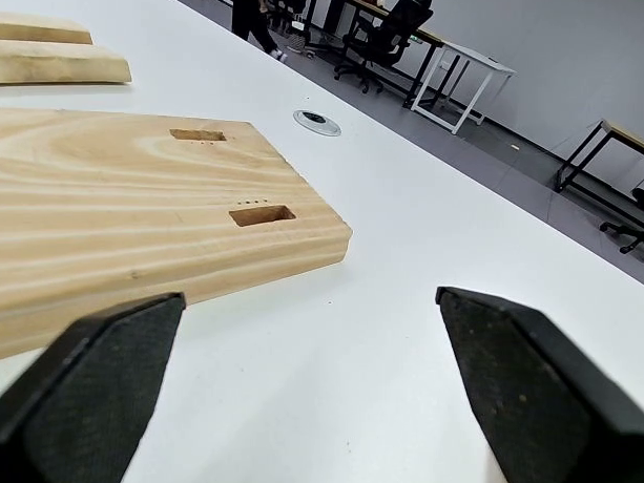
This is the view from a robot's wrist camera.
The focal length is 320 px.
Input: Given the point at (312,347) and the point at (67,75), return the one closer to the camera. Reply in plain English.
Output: The point at (312,347) is nearer.
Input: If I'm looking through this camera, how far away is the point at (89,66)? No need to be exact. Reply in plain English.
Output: Maybe 27cm.
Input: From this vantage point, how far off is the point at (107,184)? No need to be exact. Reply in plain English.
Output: Somewhere near 15cm.
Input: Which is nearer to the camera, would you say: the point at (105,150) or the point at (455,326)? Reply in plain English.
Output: The point at (455,326).
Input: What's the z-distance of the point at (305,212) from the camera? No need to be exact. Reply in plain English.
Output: Its depth is about 19cm.
